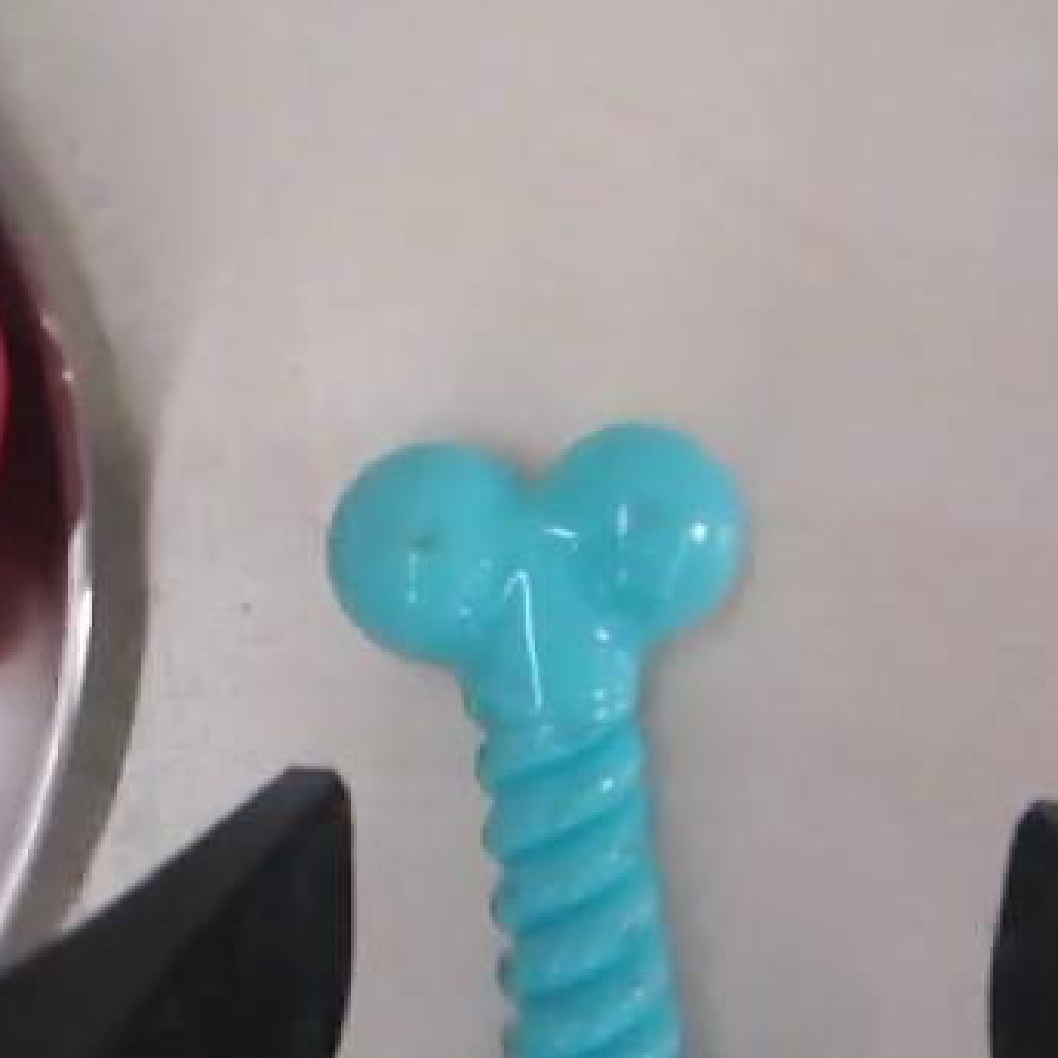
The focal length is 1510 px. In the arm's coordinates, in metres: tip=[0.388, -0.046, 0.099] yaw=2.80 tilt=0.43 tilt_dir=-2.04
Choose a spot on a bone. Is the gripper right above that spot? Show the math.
Bone: at (564, 859)
Spot straight below the gripper: (606, 801)
Gap right in the picture ~ -0.006 m
Gap up in the picture ~ -0.007 m
Picture right, in the arm's axes = (cos(yaw), sin(yaw)) = (cos(2.80), sin(2.80)) = (-0.942, 0.335)
Picture up, in the arm's axes = (-sin(yaw), cos(yaw)) = (-0.335, -0.942)
Move = gap right * picture right + gap up * picture up = -0.006 * (-0.942, 0.335) + (-0.007) * (-0.335, -0.942) = (0.008, 0.005) m
Goal = tip + move = (0.388, -0.046) + (0.008, 0.005) = (0.396, -0.041) m
Distance to move = sqrt(0.008**2 + 0.005**2) = 0.009 m
Lined up (within 0.02 m)? 0.009 < 0.02, so yes
